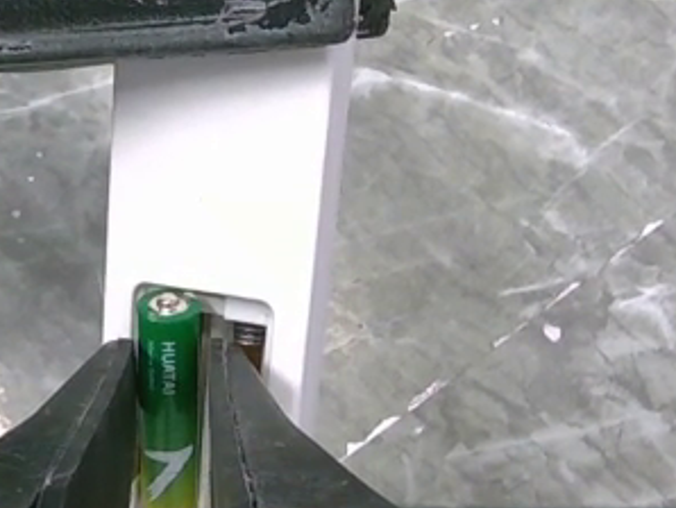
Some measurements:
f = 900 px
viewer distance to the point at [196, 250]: 14 centimetres
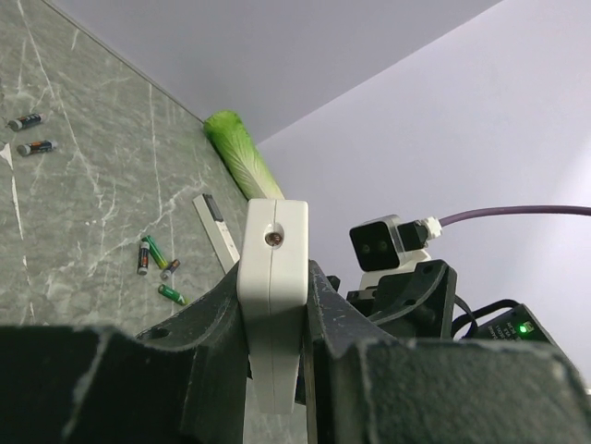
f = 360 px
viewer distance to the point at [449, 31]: 87 centimetres
